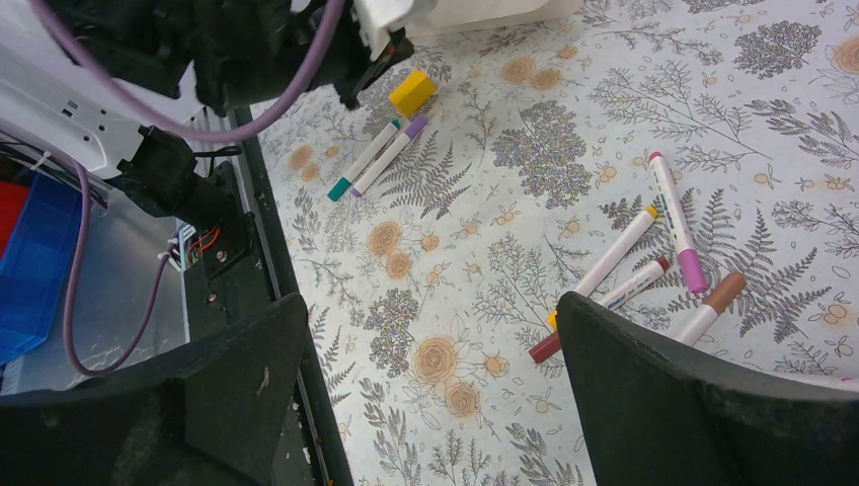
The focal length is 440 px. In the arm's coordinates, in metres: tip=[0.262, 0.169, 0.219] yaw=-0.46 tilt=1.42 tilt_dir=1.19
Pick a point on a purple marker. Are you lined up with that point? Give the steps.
Purple marker: pixel (359, 187)
Going straight down, the gripper lands at: (561, 406)
Error right in the image ≈ -0.195 m
Error up in the image ≈ 0.255 m
Image right, in the arm's axes = (cos(yaw), sin(yaw)) = (cos(-0.46), sin(-0.46)) = (0.896, -0.444)
Image up, in the arm's axes = (-sin(yaw), cos(yaw)) = (0.444, 0.896)
Move = error right × image right + error up × image up = -0.195 × (0.896, -0.444) + 0.255 × (0.444, 0.896) = (-0.062, 0.315) m
Goal = tip + move = (0.262, 0.169) + (-0.062, 0.315) = (0.200, 0.484) m
Length of the move = √((-0.062)² + 0.315²) = 0.321 m
Lined up (within 0.02 m)? 0.321 ≥ 0.02, so no
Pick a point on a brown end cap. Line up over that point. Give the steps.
Brown end cap: pixel (731, 284)
Going straight down, the gripper lands at: (561, 406)
Error right in the image ≈ 0.126 m
Error up in the image ≈ 0.068 m
Image right, in the arm's axes = (cos(yaw), sin(yaw)) = (cos(-0.46), sin(-0.46)) = (0.896, -0.444)
Image up, in the arm's axes = (-sin(yaw), cos(yaw)) = (0.444, 0.896)
Move = error right × image right + error up × image up = 0.126 × (0.896, -0.444) + 0.068 × (0.444, 0.896) = (0.143, 0.005) m
Goal = tip + move = (0.262, 0.169) + (0.143, 0.005) = (0.405, 0.174) m
Length of the move = √(0.143² + 0.005²) = 0.143 m
Lined up before moving (within 0.02 m)? 0.143 ≥ 0.02, so no
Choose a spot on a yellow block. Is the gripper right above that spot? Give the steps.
Yellow block: pixel (415, 90)
Going straight down, the gripper lands at: (561, 406)
Error right in the image ≈ -0.112 m
Error up in the image ≈ 0.357 m
Image right, in the arm's axes = (cos(yaw), sin(yaw)) = (cos(-0.46), sin(-0.46)) = (0.896, -0.444)
Image up, in the arm's axes = (-sin(yaw), cos(yaw)) = (0.444, 0.896)
Move = error right × image right + error up × image up = -0.112 × (0.896, -0.444) + 0.357 × (0.444, 0.896) = (0.058, 0.370) m
Goal = tip + move = (0.262, 0.169) + (0.058, 0.370) = (0.320, 0.539) m
Length of the move = √(0.058² + 0.370²) = 0.375 m
Lined up (within 0.02 m)? 0.375 ≥ 0.02, so no
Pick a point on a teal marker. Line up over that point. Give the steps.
Teal marker: pixel (392, 127)
Going straight down, the gripper lands at: (561, 406)
Error right in the image ≈ -0.151 m
Error up in the image ≈ 0.329 m
Image right, in the arm's axes = (cos(yaw), sin(yaw)) = (cos(-0.46), sin(-0.46)) = (0.896, -0.444)
Image up, in the arm's axes = (-sin(yaw), cos(yaw)) = (0.444, 0.896)
Move = error right × image right + error up × image up = -0.151 × (0.896, -0.444) + 0.329 × (0.444, 0.896) = (0.011, 0.362) m
Goal = tip + move = (0.262, 0.169) + (0.011, 0.362) = (0.273, 0.531) m
Length of the move = √(0.011² + 0.362²) = 0.362 m
Lined up before moving (within 0.02 m)? 0.362 ≥ 0.02, so no
